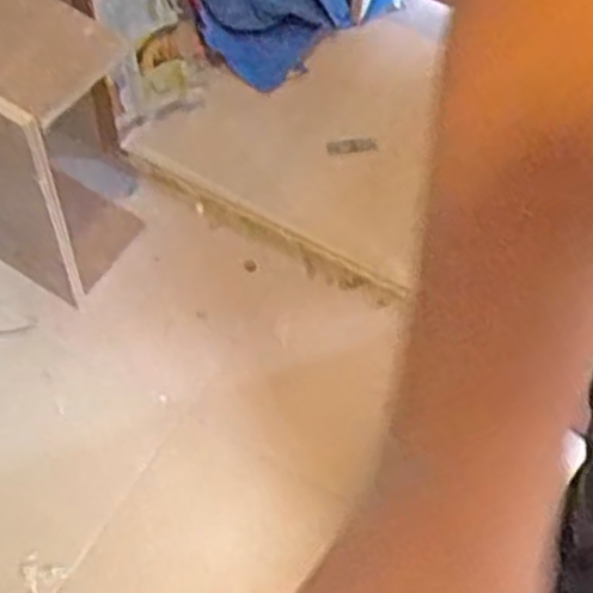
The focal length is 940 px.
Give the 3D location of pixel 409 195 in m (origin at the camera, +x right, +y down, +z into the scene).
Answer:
(0.179, -0.160, 1.507)

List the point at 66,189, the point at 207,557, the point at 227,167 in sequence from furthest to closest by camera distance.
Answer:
the point at 227,167, the point at 66,189, the point at 207,557

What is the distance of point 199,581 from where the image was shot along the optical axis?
1.161 meters

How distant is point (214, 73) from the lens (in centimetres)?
152.0

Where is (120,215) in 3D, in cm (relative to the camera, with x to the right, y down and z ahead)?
(-25.8, -11.8, 136.2)

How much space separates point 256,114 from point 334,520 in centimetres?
65.3

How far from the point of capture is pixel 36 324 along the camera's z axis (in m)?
1.298

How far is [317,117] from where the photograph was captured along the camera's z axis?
1488 millimetres

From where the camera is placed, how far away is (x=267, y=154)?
4.836 ft

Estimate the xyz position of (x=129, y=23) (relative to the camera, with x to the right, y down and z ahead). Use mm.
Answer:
(-230, -376, 1297)

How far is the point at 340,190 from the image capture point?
1.486 meters

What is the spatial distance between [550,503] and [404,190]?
1.275 metres

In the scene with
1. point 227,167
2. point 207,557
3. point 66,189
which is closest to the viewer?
point 207,557

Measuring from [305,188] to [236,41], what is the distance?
28.7 cm

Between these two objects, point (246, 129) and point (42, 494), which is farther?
point (246, 129)

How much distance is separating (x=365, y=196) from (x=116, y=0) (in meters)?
0.486

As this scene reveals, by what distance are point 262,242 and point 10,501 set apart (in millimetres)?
506

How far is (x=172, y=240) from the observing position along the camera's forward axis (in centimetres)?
135.3

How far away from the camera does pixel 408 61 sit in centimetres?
153.2

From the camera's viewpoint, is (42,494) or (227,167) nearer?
(42,494)

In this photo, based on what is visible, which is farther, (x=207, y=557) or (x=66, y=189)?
(x=66, y=189)

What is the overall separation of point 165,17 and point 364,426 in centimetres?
65.0

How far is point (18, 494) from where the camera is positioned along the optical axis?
119.6 cm
